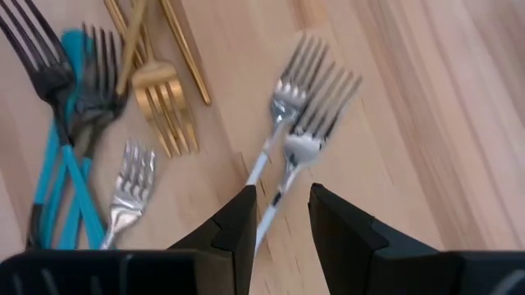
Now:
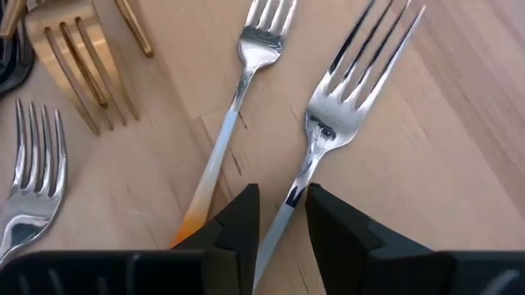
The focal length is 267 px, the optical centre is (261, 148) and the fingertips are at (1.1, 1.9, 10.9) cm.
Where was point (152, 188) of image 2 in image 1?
[206, 197]
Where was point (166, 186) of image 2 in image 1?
[215, 197]
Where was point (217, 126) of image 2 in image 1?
[251, 159]
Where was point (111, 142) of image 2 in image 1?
[180, 164]
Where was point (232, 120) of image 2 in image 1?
[262, 156]
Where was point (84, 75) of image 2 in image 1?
[167, 119]
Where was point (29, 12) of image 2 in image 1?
[134, 75]
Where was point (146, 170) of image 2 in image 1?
[202, 185]
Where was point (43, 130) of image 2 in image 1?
[141, 158]
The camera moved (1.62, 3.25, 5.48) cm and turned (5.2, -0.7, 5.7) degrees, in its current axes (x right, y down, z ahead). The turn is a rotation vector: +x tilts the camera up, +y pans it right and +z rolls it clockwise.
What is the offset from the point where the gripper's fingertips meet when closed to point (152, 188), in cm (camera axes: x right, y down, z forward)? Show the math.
In image 1: (206, 197)
Lens distortion: small
Corrected for the turn = (206, 197) rotated by (-5.2, 0.7, -5.7) degrees = (215, 228)
Parallax in x = 215 − 152 = 63 px
Pixels from centre = 215 − 261 = -46 px
Depth = (focal length × move right − pixels from centre × move ahead) / parallax = (267 × 1.62 − (-46) × 5.48) / 63 = (432.54 − (-252.08)) / 63 = 684.62 / 63 = 10.9 cm
Right of the camera = (x − centre x) × depth / focal length = (152 − 261) × 10.9 / 267 = -4.4 cm
Down from the camera = (y − centre y) × depth / focal length = (188 − 148) × 10.9 / 267 = 1.6 cm
From the fingertips = (right, down, depth) − fingertips = (-4.4, 1.6, 10.9) − (1.1, 1.9, 10.9) = (-5.5, -0.3, 0.0) cm
If I closed now, would that point be between the fingertips? no
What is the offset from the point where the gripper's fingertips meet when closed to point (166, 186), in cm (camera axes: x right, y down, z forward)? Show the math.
In image 1: (215, 197)
Lens distortion: small
Corrected for the turn = (215, 197) rotated by (-5.2, 0.7, -5.7) degrees = (224, 227)
Parallax in x = 224 − 166 = 58 px
Pixels from centre = 224 − 261 = -37 px
Depth = (focal length × move right − pixels from centre × move ahead) / parallax = (267 × 1.62 − (-37) × 5.48) / 58 = (432.54 − (-202.76)) / 58 = 635.3 / 58 = 11.0 cm
Right of the camera = (x − centre x) × depth / focal length = (166 − 261) × 11.0 / 267 = -3.9 cm
Down from the camera = (y − centre y) × depth / focal length = (186 − 148) × 11.0 / 267 = 1.6 cm
From the fingertips = (right, down, depth) − fingertips = (-3.9, 1.6, 11.0) − (1.1, 1.9, 10.9) = (-5.0, -0.3, 0.1) cm
If I closed now, would that point be between the fingertips? maybe
